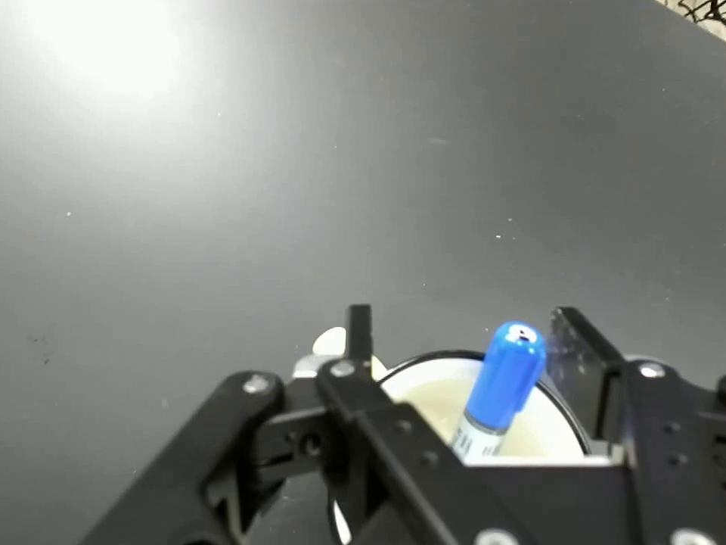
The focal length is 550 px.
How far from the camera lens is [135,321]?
294mm

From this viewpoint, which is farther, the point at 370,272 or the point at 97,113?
the point at 97,113

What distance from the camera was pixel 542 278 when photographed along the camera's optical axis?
311 millimetres

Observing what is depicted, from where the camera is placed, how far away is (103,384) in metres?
0.283

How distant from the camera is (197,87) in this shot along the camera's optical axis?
34.2cm

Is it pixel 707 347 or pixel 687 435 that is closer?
pixel 687 435

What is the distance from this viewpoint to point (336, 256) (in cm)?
31.0

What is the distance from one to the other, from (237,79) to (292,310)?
0.153m

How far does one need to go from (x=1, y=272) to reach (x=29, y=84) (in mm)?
121

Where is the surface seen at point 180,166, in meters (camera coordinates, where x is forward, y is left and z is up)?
(0.324, 0.106, 0.062)

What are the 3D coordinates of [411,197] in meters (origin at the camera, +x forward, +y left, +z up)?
(0.323, -0.028, 0.043)

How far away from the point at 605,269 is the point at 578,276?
16 mm

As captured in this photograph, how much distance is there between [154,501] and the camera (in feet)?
0.277

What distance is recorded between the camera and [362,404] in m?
0.105

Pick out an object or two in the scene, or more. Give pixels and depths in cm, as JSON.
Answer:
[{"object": "blue marker", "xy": [492, 408], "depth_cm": 16.7}]

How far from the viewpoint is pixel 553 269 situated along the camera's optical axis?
31.3 cm

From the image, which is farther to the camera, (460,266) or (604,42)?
(604,42)

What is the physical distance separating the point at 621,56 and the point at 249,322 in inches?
11.41
